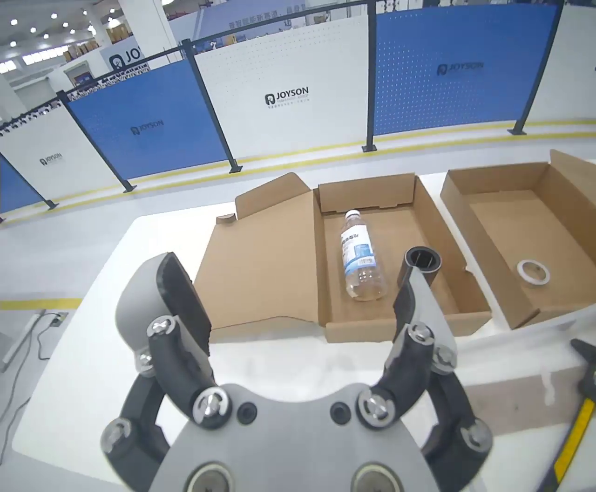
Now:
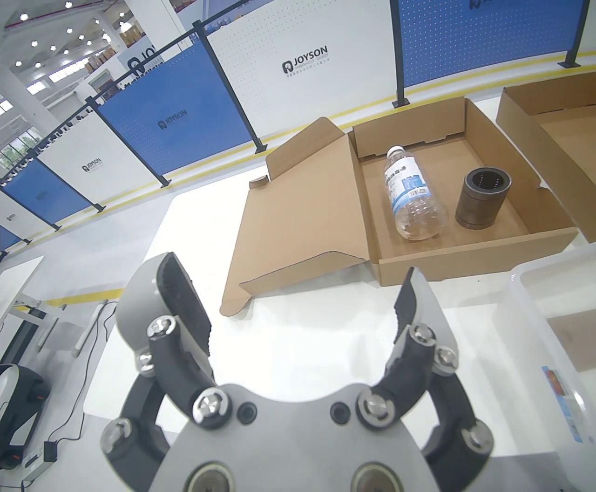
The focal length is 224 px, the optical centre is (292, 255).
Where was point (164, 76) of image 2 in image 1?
[146, 83]
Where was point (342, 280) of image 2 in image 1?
[294, 333]
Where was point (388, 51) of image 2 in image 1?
[362, 101]
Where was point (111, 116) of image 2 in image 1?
[81, 114]
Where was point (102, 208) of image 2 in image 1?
[54, 205]
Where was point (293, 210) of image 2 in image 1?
[255, 257]
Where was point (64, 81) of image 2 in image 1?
[37, 65]
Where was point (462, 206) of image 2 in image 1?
[402, 276]
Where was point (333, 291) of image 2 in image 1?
[285, 343]
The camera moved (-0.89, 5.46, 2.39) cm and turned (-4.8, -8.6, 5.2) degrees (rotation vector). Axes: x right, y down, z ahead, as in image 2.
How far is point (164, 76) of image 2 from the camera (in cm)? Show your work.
In image 1: (146, 83)
Lens distortion: too large to triangulate
Depth: about 200.0 cm
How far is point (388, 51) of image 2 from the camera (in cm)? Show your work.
In image 1: (362, 101)
Lens distortion: too large to triangulate
Depth: about 173.5 cm
